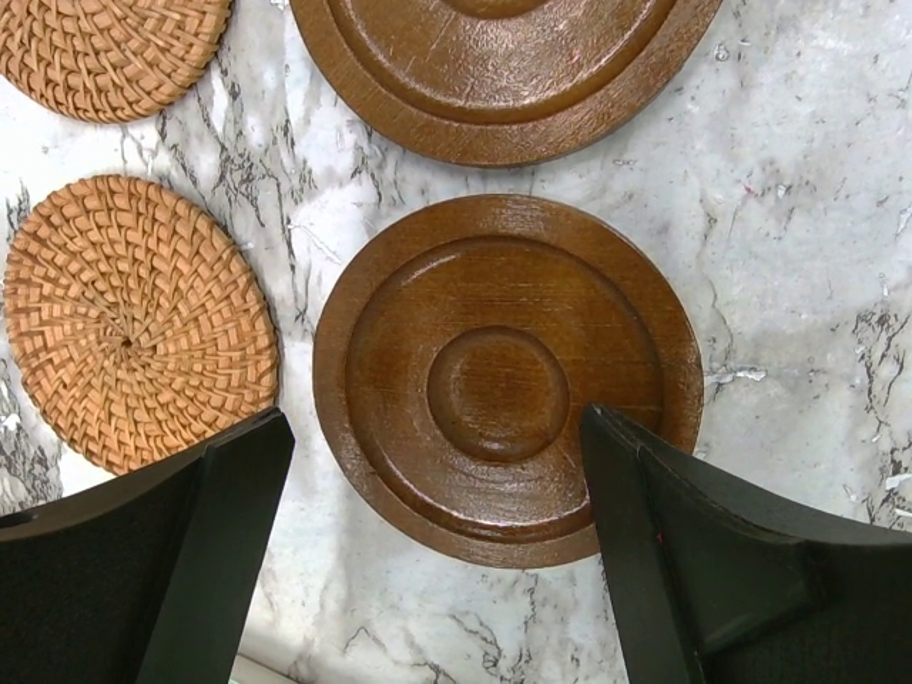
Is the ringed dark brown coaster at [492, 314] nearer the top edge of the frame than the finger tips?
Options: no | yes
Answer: yes
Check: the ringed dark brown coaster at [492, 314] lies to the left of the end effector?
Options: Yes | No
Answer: No
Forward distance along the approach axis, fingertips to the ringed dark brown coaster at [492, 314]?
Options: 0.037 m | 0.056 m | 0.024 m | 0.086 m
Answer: 0.024 m
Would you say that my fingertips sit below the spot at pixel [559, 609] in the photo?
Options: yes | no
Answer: no
